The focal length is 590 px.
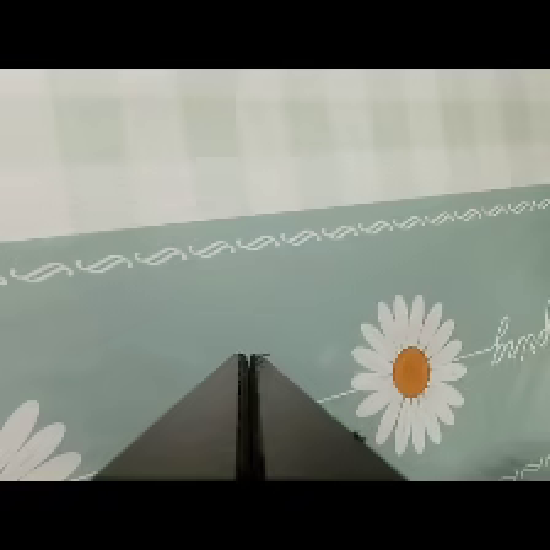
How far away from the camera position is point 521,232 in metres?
0.520

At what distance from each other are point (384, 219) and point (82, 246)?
0.737ft

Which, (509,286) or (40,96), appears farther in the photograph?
(509,286)

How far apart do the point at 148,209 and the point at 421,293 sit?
0.735ft

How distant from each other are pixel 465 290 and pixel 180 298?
0.816 feet

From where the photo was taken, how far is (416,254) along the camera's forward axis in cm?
45.5

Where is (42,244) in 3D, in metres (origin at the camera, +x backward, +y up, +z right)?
(-0.317, 0.022, -0.115)

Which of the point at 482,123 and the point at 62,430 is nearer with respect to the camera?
the point at 62,430

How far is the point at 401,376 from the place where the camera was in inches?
17.32

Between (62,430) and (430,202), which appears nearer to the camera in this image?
(62,430)

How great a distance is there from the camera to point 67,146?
0.327 meters

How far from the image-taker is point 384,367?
432 millimetres

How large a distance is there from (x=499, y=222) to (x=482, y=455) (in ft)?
0.643

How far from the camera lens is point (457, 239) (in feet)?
1.570

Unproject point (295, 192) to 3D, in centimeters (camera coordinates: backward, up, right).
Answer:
(-40.2, 6.3, 2.7)

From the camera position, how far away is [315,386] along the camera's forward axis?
401mm

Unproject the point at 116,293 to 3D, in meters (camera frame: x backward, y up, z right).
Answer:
(-0.336, -0.005, -0.080)

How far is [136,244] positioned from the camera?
344 millimetres

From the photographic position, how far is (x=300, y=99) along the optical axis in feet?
1.337

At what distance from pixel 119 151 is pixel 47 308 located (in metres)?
0.099

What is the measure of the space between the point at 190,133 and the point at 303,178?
0.086 metres
